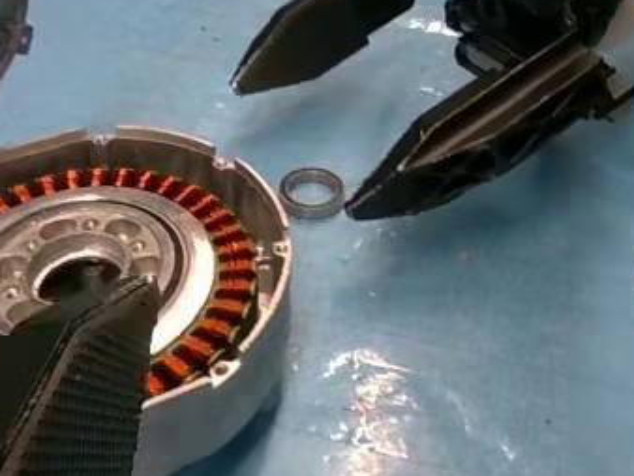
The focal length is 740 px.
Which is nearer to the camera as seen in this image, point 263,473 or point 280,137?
point 263,473

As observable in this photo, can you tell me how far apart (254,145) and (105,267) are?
0.089 m

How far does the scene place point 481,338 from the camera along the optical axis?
0.187 m

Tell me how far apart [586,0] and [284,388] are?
0.419 ft

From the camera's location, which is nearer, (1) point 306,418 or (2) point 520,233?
(1) point 306,418

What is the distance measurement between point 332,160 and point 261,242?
69 mm

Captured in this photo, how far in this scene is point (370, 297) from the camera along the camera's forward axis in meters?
0.194

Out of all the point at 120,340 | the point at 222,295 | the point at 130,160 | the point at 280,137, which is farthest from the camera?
the point at 280,137

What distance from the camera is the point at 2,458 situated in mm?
65

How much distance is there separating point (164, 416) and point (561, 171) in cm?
15.6

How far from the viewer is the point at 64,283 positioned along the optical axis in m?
0.167

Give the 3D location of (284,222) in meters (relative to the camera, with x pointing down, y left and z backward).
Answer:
(-0.004, 0.007, -0.162)

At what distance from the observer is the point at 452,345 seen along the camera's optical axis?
18.5 centimetres

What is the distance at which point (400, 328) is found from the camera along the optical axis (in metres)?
0.187

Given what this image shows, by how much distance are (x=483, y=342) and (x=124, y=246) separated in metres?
0.090

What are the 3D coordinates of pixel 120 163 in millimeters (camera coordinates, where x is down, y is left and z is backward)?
(-19, 50, -192)

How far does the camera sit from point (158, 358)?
14.7 cm

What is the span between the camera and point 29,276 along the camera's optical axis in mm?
161

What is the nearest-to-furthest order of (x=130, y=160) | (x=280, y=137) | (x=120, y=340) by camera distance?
(x=120, y=340) → (x=130, y=160) → (x=280, y=137)

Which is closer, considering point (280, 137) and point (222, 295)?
point (222, 295)

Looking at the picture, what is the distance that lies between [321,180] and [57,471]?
0.539 ft

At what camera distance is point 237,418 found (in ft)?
0.487

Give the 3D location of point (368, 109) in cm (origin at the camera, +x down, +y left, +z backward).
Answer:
(-4.6, -1.9, -26.2)
